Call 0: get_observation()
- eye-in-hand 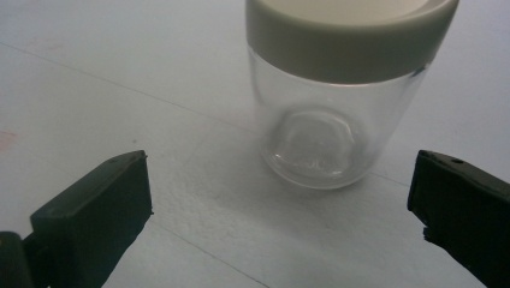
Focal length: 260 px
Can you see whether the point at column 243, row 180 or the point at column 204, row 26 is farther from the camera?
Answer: The point at column 204, row 26 is the more distant one.
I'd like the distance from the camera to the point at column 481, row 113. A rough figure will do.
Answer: The camera is 20 centimeters from the point at column 481, row 113.
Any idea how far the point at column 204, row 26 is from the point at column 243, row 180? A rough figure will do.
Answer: It's about 22 centimeters.
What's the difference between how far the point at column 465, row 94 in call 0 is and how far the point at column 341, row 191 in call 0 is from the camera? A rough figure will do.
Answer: Roughly 4 centimeters farther from the camera.
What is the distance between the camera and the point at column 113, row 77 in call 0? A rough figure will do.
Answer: 26 centimeters from the camera.
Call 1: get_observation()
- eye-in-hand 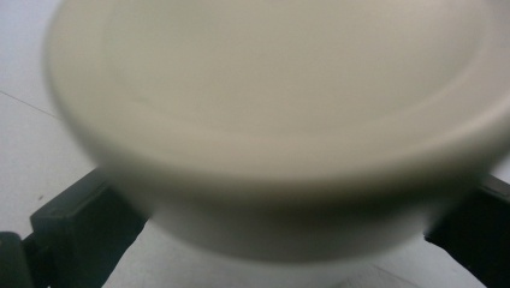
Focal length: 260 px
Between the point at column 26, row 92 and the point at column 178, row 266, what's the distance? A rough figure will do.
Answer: ~20 centimeters
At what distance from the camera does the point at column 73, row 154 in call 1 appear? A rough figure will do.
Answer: 17 centimeters, roughly.
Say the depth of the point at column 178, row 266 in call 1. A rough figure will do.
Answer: The point at column 178, row 266 in call 1 sits about 13 centimeters away.
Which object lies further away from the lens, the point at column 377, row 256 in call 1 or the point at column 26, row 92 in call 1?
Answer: The point at column 26, row 92 in call 1.
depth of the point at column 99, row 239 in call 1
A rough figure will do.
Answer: 6 centimeters or so.
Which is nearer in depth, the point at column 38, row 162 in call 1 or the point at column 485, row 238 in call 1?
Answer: The point at column 485, row 238 in call 1 sits closer.
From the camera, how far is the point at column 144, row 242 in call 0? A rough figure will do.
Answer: Roughly 16 centimeters.
